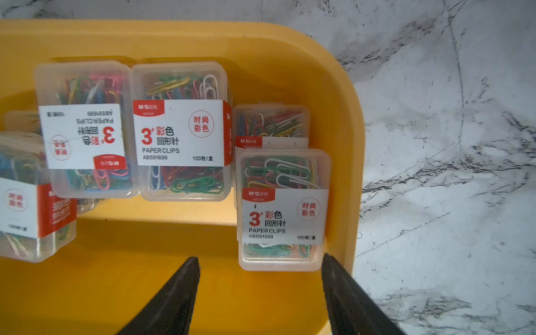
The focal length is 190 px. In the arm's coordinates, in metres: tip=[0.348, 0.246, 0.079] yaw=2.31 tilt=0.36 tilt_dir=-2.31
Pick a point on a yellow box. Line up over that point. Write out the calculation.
Yellow box: at (79, 293)
Spot straight below the gripper: (263, 251)
Offset right in the image ≈ -0.135 m
Offset up in the image ≈ -0.045 m
Image right, in the arm's axes = (cos(yaw), sin(yaw)) = (cos(2.31), sin(2.31)) = (-0.674, 0.739)
Image up, in the arm's axes = (-sin(yaw), cos(yaw)) = (-0.739, -0.674)
Move = offset right · image right + offset up · image up = -0.135 · (-0.674, 0.739) + (-0.045) · (-0.739, -0.674) = (0.124, -0.069) m
New position = tip + move = (0.348, 0.246) + (0.124, -0.069) = (0.472, 0.177) m
Length of the move = √(0.124² + (-0.069)²) = 0.142 m
Already lined up (within 0.02 m)? 0.142 ≥ 0.02, so no
